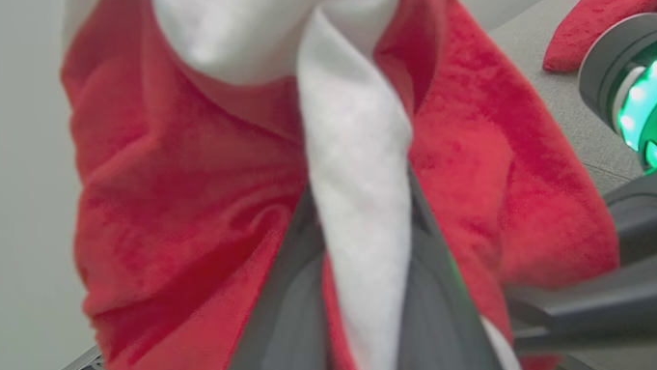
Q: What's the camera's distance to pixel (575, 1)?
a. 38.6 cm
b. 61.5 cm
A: b.
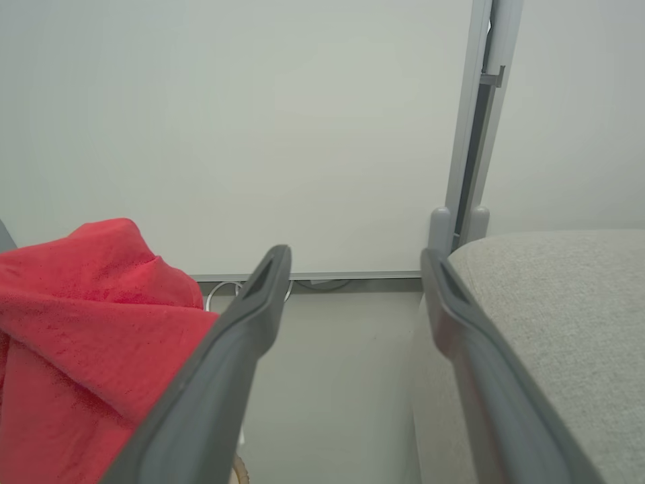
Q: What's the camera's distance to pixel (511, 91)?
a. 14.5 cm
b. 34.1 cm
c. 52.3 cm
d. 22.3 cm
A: c.
